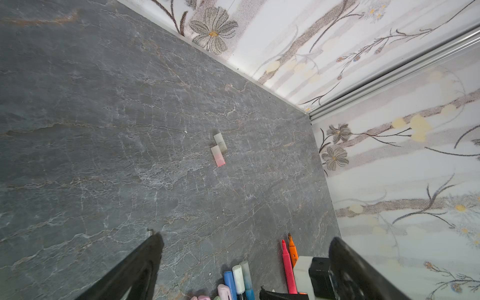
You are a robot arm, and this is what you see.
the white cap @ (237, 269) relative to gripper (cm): 1.0 to the left / 19.1 down / 9.3 forward
